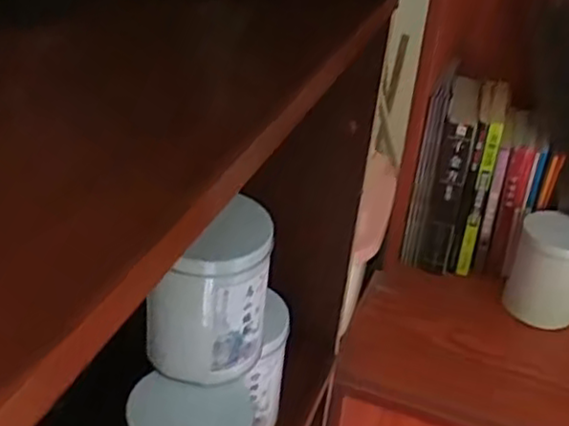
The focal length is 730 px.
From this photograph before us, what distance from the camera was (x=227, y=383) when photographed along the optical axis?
1.931 feet

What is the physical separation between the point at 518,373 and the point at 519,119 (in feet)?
0.959

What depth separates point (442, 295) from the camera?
934 mm

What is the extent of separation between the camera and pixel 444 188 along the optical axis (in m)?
0.921

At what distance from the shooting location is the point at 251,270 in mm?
540

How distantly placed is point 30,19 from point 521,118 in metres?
0.592

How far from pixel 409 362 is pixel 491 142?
0.275 metres

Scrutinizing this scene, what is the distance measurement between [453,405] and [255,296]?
351 mm

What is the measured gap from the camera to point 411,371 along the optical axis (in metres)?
0.830

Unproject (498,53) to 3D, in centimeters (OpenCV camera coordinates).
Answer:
(27.6, -20.7, 94.1)

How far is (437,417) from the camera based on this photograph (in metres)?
0.800

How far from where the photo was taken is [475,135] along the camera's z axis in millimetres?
854

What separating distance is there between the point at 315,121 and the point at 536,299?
42.1 centimetres

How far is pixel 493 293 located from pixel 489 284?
0.72 inches

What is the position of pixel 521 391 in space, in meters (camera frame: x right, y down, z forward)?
(0.264, 0.199, 0.813)

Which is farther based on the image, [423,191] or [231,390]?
[423,191]

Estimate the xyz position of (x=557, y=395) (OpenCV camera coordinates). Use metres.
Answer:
(0.302, 0.203, 0.809)

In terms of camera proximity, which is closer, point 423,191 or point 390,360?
point 390,360

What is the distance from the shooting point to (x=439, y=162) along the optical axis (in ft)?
2.939

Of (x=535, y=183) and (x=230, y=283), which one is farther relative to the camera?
(x=535, y=183)

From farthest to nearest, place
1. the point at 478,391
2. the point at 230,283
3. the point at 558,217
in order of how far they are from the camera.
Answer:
the point at 558,217 > the point at 478,391 > the point at 230,283

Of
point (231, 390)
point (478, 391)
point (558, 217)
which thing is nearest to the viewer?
point (231, 390)

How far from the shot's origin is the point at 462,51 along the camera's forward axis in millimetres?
881
